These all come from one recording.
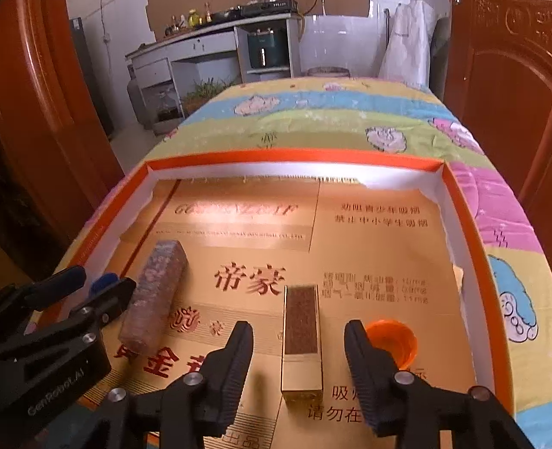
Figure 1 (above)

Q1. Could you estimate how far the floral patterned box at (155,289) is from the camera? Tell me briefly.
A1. Close to 5.8 inches.

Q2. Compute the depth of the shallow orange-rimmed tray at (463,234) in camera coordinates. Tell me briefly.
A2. 5.8 inches from the camera.

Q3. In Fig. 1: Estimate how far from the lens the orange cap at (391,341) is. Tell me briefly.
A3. The depth is 4.6 inches.

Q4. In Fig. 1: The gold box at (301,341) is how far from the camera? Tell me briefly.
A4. The camera is 4.4 inches from the gold box at (301,341).

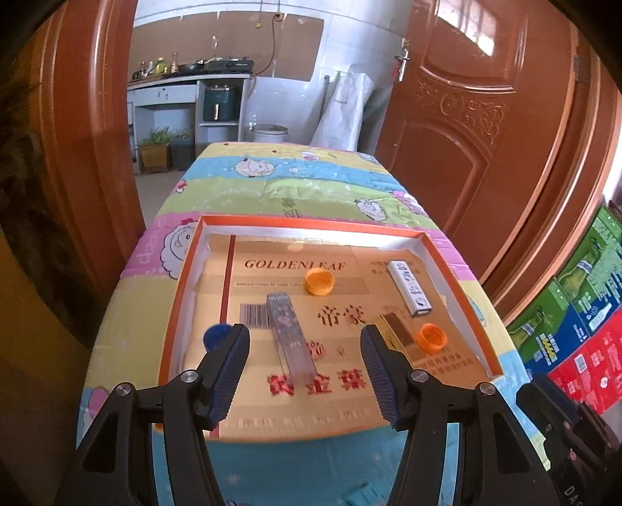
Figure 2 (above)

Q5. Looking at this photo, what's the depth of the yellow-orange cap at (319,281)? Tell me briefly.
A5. It's about 9.5 inches away.

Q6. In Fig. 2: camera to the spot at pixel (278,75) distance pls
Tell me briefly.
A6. It's roughly 60.7 inches from the lens.

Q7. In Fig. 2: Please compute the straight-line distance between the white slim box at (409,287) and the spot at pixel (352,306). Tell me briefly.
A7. Roughly 2.9 inches in a straight line.

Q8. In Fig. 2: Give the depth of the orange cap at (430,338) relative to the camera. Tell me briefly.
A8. About 8.2 inches.

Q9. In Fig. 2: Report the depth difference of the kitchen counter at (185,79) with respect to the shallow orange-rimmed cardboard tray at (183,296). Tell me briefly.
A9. The kitchen counter at (185,79) is 33.9 inches farther back.

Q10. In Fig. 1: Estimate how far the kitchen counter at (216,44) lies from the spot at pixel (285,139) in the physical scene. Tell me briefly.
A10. 61.7 inches or so.

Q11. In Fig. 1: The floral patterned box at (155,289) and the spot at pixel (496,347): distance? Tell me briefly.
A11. They're about 7.7 inches apart.

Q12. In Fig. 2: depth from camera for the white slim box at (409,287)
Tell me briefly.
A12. I'd estimate 10.0 inches.

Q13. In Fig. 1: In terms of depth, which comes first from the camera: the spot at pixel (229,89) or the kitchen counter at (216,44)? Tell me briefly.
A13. The spot at pixel (229,89) is nearer.

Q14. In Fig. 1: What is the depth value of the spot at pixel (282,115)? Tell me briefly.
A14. Around 15.0 inches.

